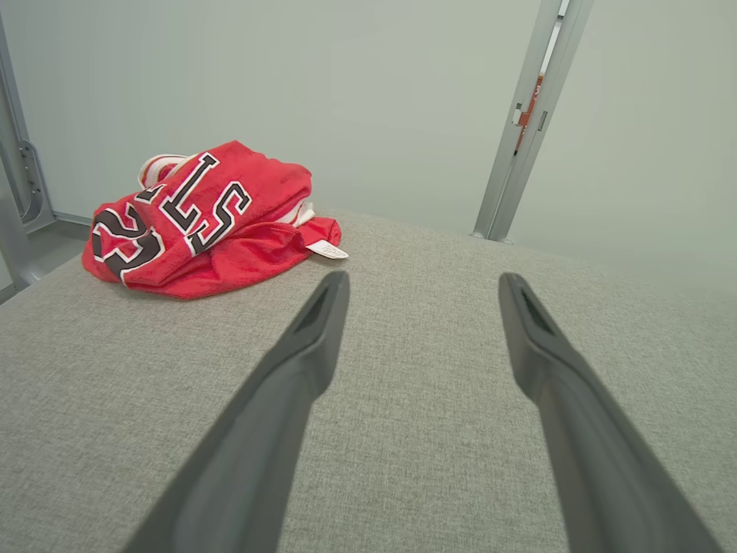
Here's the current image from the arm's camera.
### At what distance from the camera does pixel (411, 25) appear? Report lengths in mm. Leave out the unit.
600

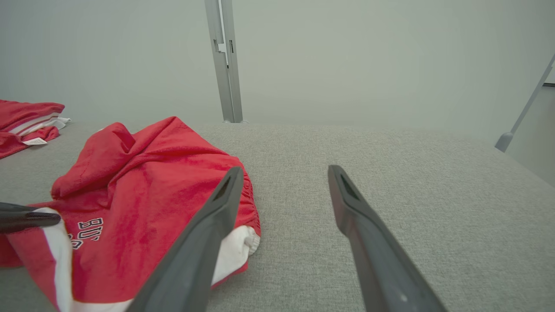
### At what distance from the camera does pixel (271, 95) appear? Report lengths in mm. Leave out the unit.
721

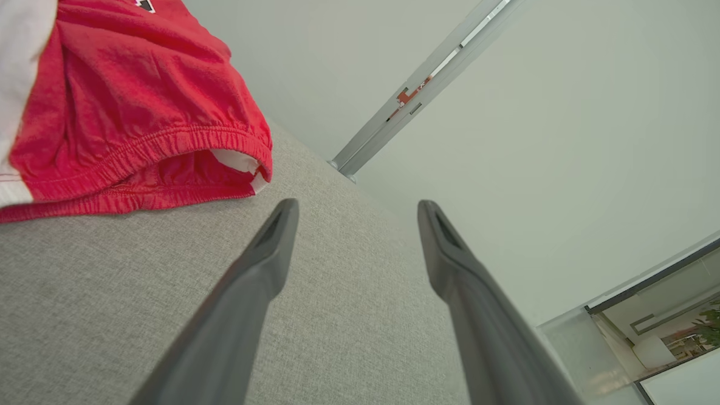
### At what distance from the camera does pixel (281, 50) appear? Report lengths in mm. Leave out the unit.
640

